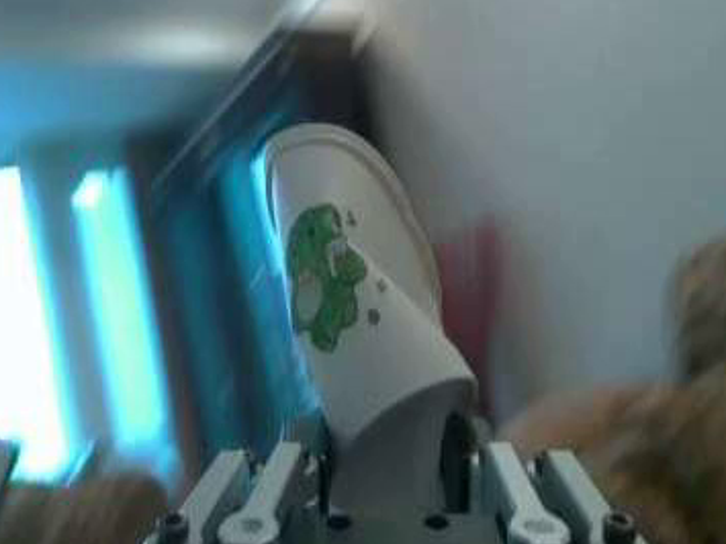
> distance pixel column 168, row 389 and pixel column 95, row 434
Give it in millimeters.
446 millimeters
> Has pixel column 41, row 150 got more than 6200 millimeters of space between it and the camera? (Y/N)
N
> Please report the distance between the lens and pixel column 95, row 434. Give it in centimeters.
364.1 centimeters
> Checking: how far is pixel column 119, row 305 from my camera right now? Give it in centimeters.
385.9 centimeters
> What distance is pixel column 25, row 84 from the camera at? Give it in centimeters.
288.3 centimeters
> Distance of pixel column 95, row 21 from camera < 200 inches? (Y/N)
Y
